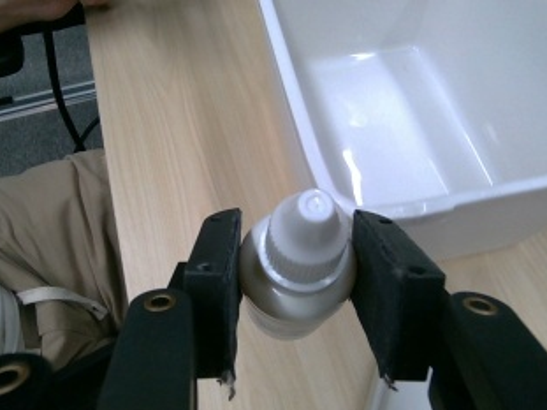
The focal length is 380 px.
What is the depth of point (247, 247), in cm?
9.6
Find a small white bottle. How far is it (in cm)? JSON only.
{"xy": [296, 271], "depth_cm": 8.4}
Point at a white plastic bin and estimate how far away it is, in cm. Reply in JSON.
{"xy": [459, 97], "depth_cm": 33.2}
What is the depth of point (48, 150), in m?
1.154
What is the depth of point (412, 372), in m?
0.077
